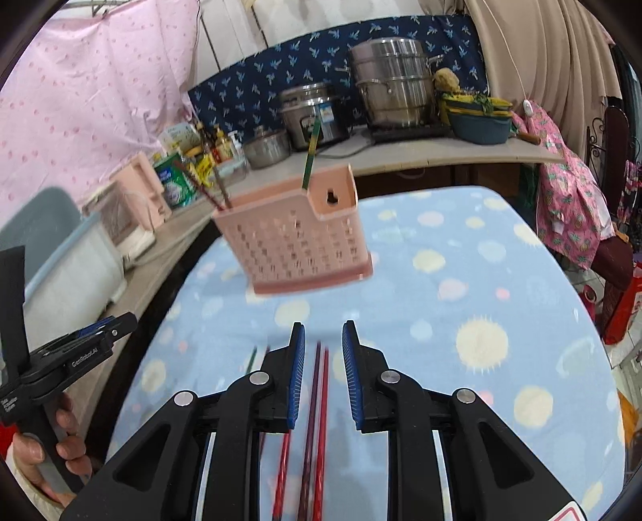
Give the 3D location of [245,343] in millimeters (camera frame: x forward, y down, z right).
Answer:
(314, 99, -103)

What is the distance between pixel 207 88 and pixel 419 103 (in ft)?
3.330

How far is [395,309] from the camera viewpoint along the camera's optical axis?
0.289 meters

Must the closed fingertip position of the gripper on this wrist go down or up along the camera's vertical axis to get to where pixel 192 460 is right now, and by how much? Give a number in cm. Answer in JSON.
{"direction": "down", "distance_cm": 1.8}

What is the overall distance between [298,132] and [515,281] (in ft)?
2.776

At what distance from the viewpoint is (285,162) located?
2.800 ft

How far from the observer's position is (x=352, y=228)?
300 millimetres

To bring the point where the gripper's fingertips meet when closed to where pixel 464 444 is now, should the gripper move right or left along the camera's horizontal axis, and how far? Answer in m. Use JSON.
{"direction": "right", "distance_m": 0.037}

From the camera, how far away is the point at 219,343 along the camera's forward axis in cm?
32.5

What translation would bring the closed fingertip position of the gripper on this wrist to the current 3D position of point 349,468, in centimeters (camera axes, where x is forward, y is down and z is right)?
(3.9, 14.0, 2.3)

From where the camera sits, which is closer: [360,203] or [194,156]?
[360,203]

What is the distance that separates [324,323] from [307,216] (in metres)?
0.132

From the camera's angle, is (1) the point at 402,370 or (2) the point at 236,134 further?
(2) the point at 236,134

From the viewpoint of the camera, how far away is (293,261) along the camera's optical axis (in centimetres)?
33.0

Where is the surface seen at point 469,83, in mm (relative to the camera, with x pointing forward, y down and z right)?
(686, -789, 623)

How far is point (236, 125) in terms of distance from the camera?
1.089m

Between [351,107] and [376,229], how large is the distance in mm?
886

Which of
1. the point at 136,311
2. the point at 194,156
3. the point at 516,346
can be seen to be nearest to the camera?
the point at 516,346

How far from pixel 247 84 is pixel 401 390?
51.57 inches

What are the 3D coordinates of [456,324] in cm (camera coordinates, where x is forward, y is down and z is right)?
(24.5, 6.1, 14.9)

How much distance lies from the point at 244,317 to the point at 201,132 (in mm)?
1028

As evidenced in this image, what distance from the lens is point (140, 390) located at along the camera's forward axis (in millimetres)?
286

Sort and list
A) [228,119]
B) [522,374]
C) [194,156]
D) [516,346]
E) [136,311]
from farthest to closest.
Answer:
1. [228,119]
2. [194,156]
3. [136,311]
4. [516,346]
5. [522,374]

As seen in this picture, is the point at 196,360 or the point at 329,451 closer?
the point at 329,451

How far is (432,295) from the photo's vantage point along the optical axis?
0.285 m

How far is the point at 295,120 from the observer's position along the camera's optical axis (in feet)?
2.597

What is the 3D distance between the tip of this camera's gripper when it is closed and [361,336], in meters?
0.157
